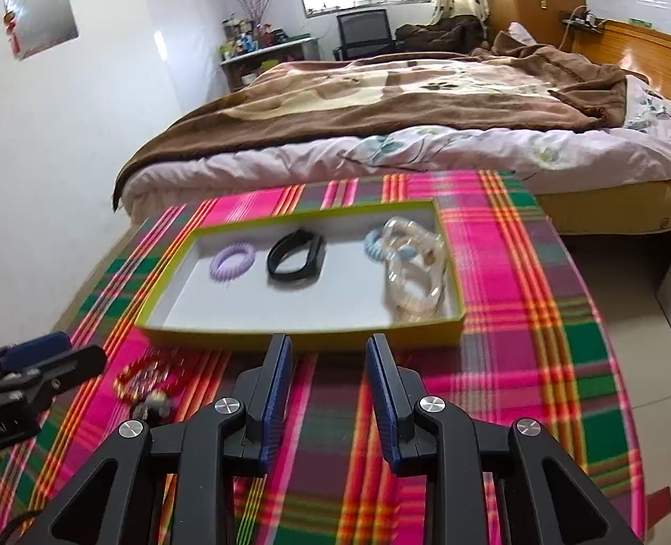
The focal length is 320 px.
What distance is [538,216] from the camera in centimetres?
31.0

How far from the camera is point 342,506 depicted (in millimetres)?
156

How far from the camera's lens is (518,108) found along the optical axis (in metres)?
0.74

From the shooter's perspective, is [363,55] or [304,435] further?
[363,55]

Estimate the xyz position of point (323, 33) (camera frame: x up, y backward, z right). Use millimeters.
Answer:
(2051, -2227, -91)

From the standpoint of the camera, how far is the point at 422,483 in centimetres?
15.8

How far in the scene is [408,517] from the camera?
0.472ft

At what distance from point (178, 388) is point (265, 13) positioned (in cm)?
307.1

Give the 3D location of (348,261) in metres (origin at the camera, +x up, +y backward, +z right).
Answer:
(0.011, -0.312, 0.013)

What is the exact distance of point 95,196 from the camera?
4.038ft

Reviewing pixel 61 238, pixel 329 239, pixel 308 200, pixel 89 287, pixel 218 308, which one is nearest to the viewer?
pixel 218 308

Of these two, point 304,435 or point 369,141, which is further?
point 369,141

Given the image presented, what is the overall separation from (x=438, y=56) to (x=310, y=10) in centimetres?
139.1

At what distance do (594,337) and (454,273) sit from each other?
134 mm

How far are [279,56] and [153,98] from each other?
1174 millimetres

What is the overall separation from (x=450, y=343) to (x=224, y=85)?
8.991ft

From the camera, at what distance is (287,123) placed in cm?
84.2

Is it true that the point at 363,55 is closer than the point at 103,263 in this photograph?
No

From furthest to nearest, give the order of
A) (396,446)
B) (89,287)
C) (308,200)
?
(89,287)
(308,200)
(396,446)

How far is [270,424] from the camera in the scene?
7.6 centimetres

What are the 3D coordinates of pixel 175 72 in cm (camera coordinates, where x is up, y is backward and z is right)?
(134.5, -166.9, -106.9)

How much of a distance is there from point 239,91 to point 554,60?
4.765 feet

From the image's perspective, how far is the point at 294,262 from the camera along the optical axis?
0.33m
